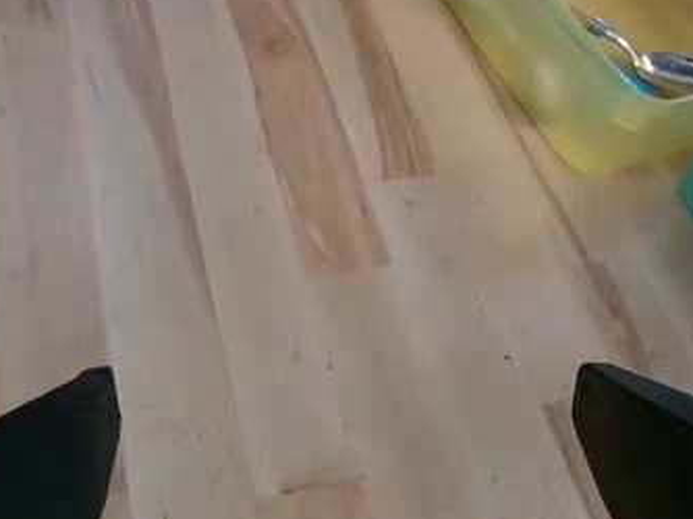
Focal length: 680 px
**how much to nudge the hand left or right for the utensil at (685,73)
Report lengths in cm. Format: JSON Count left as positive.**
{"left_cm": -22}

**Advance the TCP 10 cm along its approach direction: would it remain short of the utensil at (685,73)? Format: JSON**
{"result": true}

